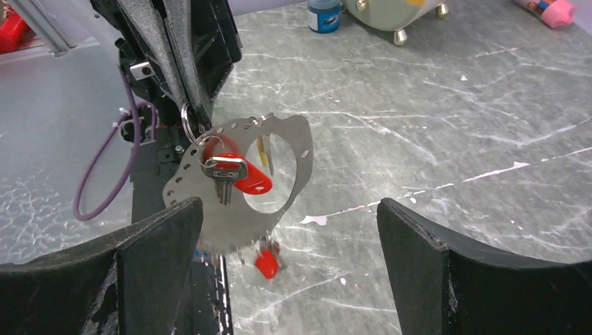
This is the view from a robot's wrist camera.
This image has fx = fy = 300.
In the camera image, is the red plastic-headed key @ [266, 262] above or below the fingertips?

below

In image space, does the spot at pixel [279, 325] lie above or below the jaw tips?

below

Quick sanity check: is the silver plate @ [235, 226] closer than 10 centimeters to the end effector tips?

yes

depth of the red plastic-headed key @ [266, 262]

35.7 centimeters

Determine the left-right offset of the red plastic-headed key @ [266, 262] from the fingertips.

left 3.6 centimeters

